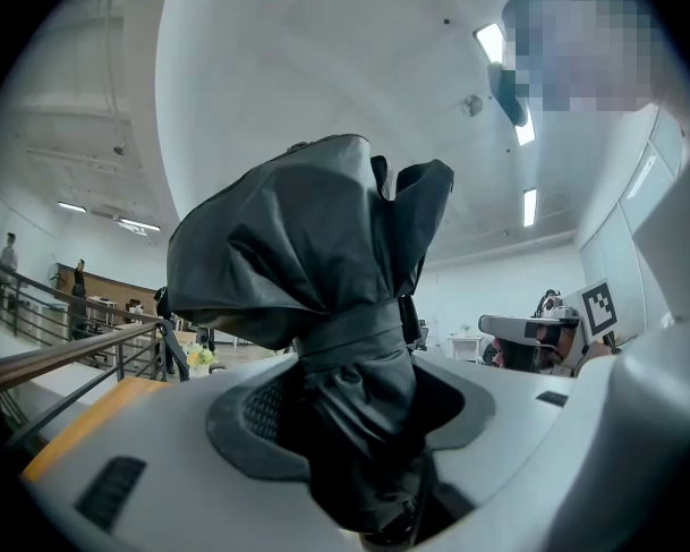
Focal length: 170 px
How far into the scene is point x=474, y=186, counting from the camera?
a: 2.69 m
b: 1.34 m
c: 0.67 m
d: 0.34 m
a: 2.69 m
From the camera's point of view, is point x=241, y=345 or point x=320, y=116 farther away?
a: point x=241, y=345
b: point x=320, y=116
a: point x=241, y=345
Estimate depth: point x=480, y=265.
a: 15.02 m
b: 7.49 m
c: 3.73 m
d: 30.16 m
c: 3.73 m
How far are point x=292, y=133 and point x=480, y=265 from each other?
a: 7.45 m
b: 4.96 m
b: 4.96 m
